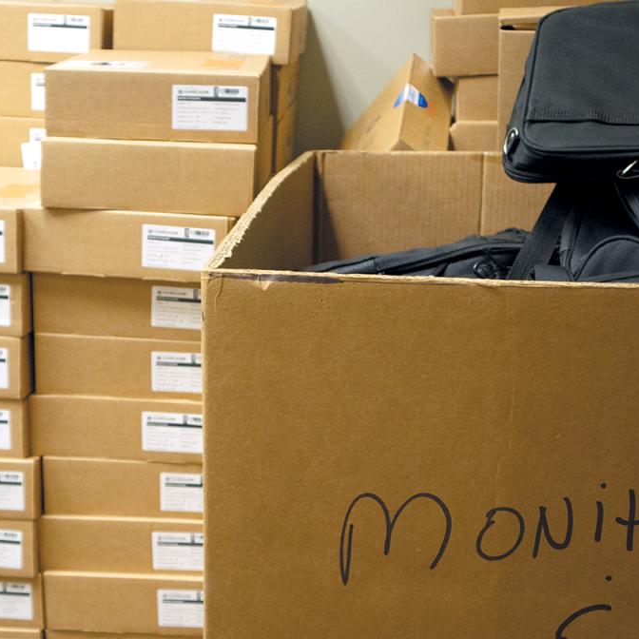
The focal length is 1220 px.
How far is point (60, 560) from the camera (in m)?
2.690
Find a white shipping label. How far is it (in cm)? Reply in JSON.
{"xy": [176, 246], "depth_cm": 240.6}
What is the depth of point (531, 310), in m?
1.429
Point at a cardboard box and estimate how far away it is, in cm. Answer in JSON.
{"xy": [159, 96], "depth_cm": 234.5}
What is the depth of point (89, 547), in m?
2.673
